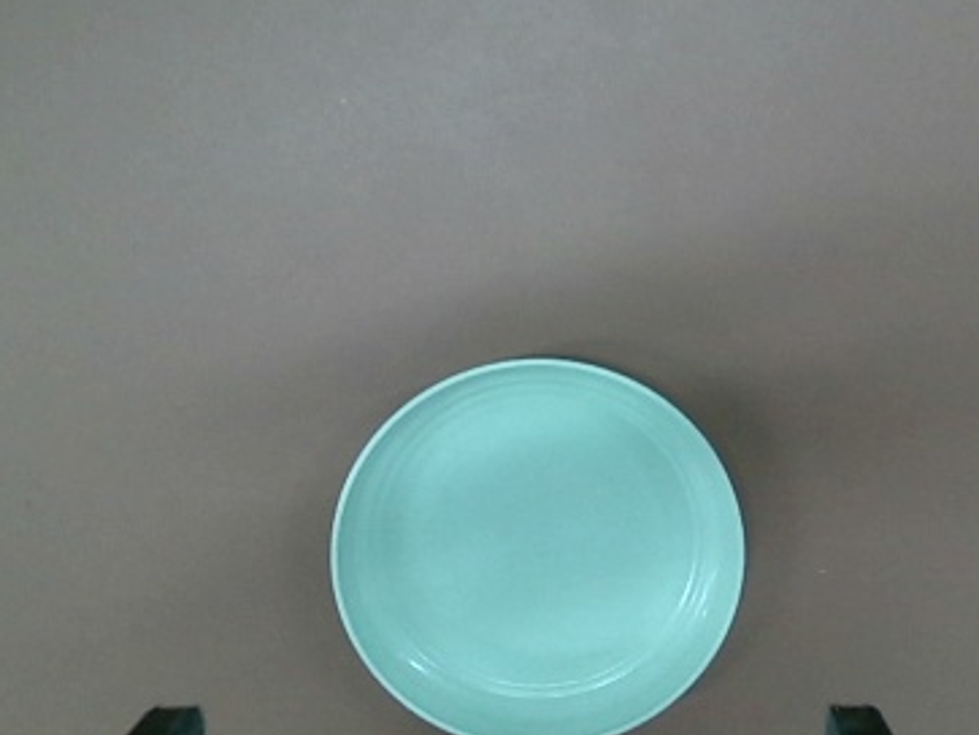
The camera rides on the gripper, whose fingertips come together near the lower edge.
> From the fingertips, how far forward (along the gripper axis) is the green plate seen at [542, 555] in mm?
355
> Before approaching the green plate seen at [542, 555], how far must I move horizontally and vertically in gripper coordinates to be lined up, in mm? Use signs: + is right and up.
-11, -80
